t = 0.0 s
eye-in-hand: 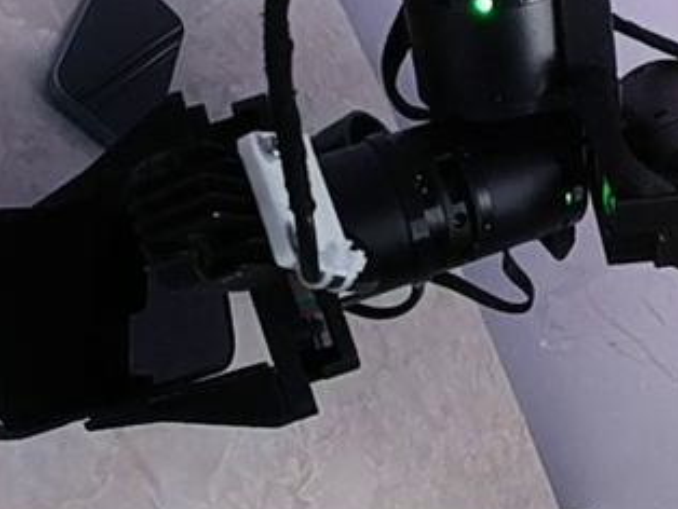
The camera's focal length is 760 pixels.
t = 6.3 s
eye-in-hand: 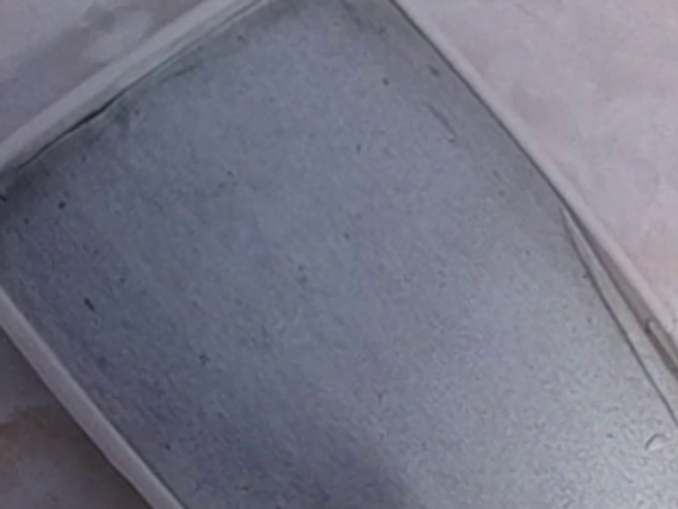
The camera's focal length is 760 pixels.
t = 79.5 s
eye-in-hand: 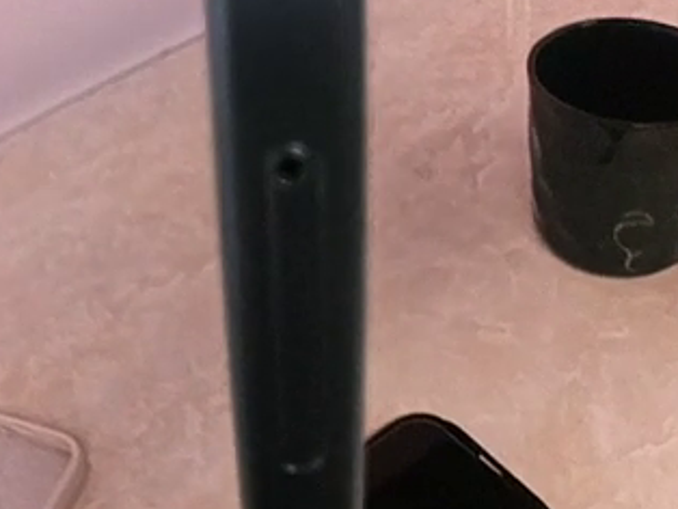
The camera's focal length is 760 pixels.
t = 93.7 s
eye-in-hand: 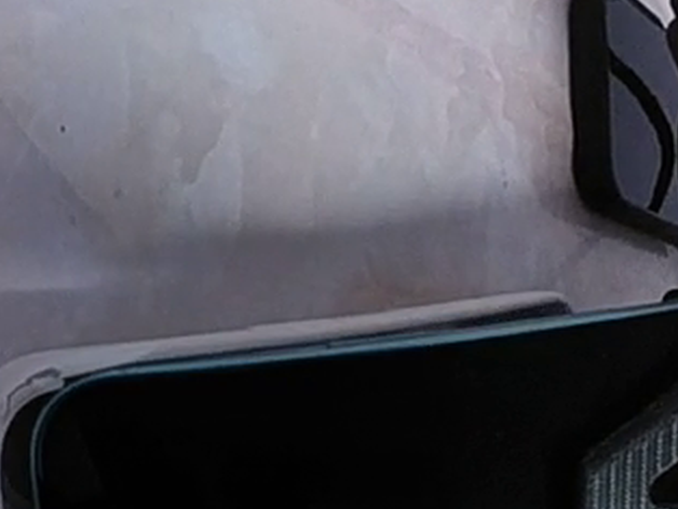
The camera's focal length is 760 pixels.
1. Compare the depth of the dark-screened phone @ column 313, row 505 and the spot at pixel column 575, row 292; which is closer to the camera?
dark-screened phone @ column 313, row 505
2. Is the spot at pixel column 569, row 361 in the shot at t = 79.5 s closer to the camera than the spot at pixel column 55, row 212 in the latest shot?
No
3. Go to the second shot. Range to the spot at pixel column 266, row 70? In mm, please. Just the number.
114
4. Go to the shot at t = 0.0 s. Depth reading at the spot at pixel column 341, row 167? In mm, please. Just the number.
257
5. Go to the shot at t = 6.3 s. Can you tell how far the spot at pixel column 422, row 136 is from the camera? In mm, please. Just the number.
118
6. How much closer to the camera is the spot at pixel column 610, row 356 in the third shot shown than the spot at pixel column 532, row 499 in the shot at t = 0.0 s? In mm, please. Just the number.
377
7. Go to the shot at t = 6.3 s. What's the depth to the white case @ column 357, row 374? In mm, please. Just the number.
109
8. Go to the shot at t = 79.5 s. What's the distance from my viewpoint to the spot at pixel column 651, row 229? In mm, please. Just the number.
299
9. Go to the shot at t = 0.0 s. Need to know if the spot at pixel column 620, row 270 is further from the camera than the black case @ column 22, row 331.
Yes
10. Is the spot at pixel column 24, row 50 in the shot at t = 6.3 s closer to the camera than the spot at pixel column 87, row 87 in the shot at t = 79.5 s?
Yes
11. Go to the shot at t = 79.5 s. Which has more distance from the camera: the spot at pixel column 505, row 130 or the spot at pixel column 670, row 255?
spot at pixel column 505, row 130
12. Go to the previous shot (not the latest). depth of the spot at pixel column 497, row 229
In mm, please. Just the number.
357
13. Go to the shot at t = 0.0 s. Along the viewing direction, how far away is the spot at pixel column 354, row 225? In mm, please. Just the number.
252
